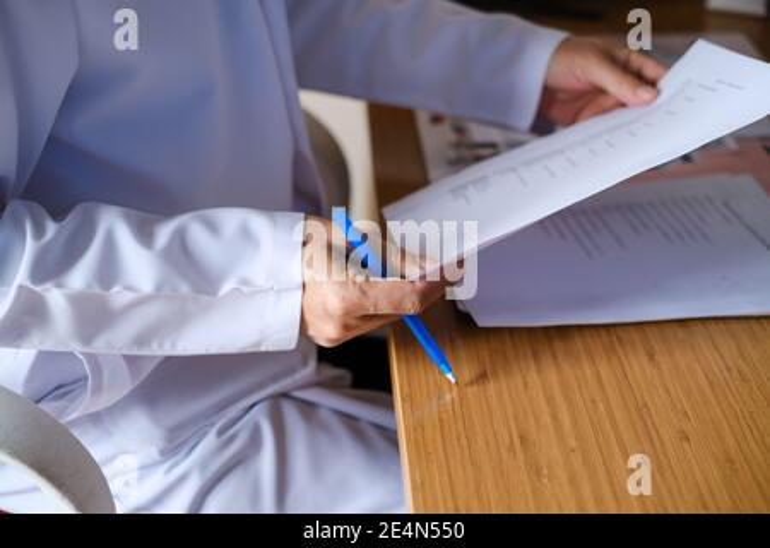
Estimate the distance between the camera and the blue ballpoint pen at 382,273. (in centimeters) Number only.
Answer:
84.3
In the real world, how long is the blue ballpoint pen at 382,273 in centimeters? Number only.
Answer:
14.0
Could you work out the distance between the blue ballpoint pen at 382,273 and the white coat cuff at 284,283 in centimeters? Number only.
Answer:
6.4
